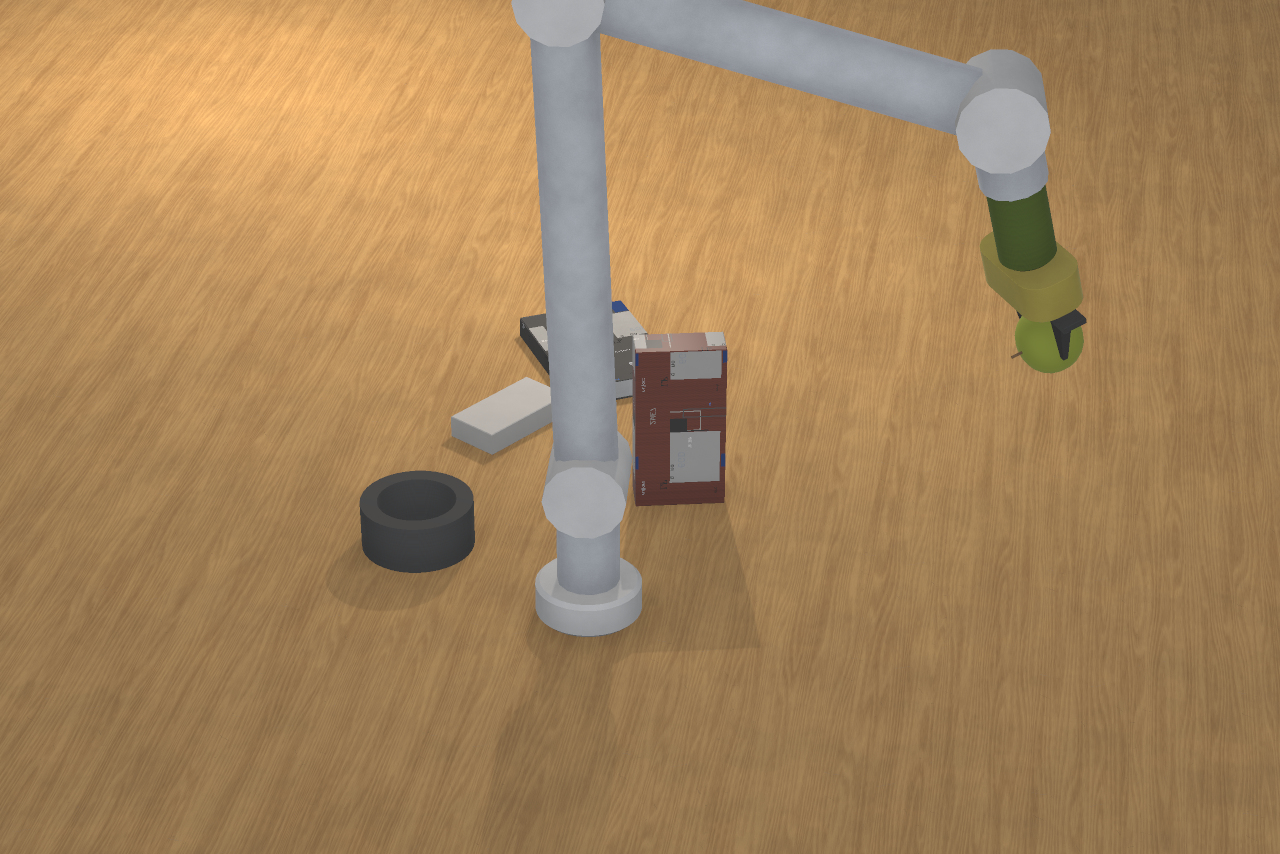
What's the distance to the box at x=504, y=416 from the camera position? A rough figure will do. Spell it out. Two hundred eighty-four centimetres.
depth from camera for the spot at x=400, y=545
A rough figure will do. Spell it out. Two hundred sixty-two centimetres.
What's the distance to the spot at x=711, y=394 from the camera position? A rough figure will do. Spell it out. Two hundred sixty-eight centimetres.
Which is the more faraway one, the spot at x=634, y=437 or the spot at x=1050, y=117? The spot at x=1050, y=117.
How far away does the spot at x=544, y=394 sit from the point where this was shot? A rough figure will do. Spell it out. Two hundred eighty-eight centimetres.
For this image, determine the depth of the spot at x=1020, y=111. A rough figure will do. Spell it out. Two hundred twenty-one centimetres.
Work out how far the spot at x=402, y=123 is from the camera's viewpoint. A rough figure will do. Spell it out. Three hundred fifty-five centimetres.
